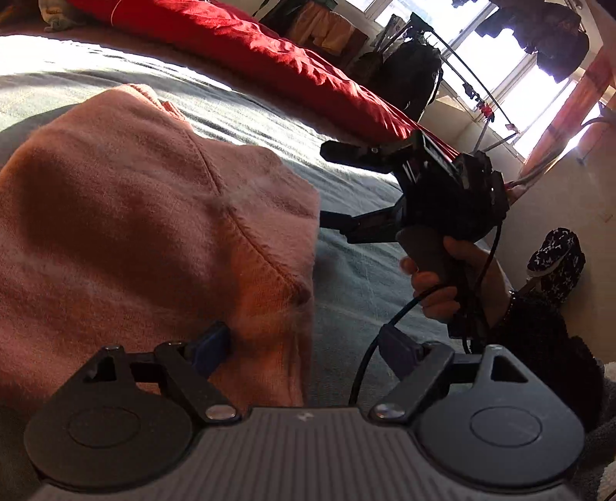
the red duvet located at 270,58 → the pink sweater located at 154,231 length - 0.620 m
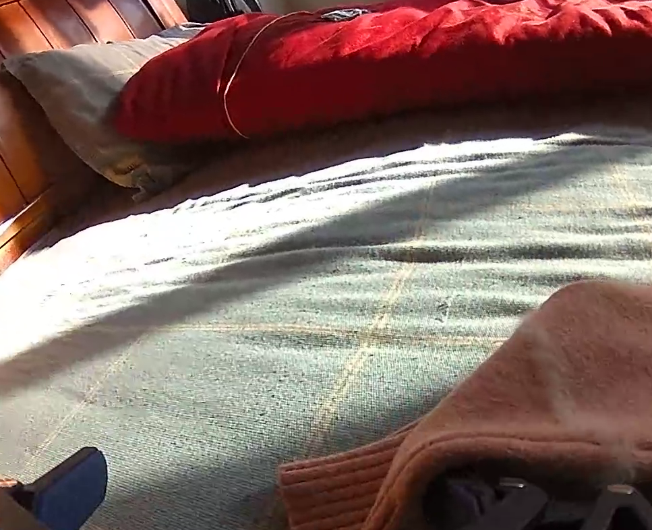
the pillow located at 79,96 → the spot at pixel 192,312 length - 0.610 m
